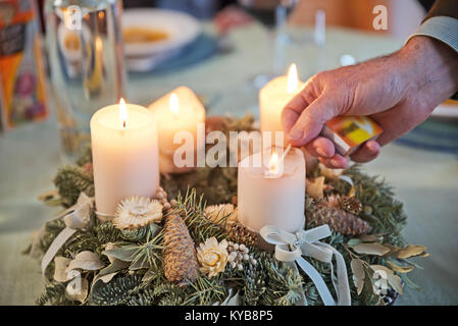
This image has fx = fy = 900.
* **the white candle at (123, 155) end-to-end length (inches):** 4.5
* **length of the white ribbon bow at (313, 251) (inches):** 4.2
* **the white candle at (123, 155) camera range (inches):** 34.8
